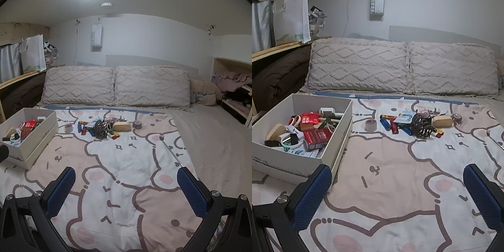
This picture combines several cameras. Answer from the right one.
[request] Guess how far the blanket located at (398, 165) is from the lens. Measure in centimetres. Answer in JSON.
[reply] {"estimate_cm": 42.0}
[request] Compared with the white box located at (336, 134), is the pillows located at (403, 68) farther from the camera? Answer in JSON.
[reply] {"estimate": true}
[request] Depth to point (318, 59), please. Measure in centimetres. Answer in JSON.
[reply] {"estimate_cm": 87.2}
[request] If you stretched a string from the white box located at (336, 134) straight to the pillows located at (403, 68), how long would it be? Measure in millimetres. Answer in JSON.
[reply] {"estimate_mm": 695}
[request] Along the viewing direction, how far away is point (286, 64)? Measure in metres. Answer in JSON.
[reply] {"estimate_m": 0.693}
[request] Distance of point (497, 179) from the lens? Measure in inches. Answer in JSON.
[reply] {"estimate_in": 13.0}
